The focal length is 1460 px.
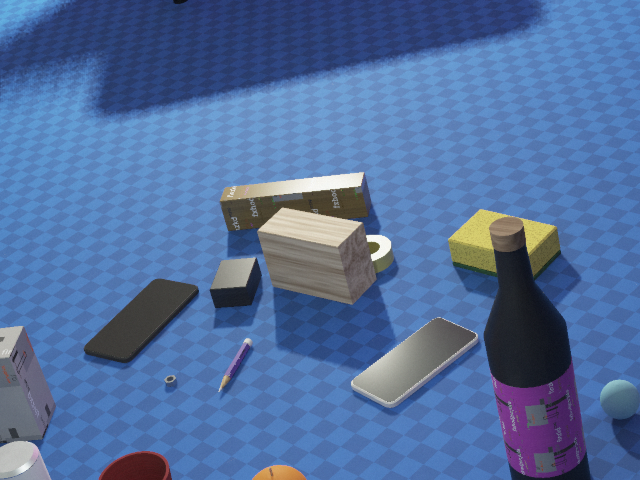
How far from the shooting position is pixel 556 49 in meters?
2.199

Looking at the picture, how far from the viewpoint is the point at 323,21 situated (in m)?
2.472

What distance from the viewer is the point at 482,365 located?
1.607 meters

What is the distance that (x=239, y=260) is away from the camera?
184.1cm

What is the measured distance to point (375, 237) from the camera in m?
1.836

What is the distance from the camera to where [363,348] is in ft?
5.512

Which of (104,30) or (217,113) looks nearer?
(217,113)

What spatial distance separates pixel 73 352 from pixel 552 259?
1.950 feet

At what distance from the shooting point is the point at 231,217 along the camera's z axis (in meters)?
1.950

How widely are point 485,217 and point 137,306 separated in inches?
17.69

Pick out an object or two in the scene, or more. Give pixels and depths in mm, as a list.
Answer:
- phone [141,320]: 1814 mm

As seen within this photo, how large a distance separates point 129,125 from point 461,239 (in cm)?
74.3

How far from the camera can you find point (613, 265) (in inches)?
67.29

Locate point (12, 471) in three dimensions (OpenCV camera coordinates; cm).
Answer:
(-29.7, 22.3, 141.3)

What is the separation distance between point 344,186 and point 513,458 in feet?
1.965

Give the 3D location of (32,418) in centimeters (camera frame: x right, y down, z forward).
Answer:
(-32.4, 20.1, 165.1)

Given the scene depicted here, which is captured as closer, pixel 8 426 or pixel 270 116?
pixel 8 426

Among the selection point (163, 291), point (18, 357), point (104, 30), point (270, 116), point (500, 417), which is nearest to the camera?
point (500, 417)
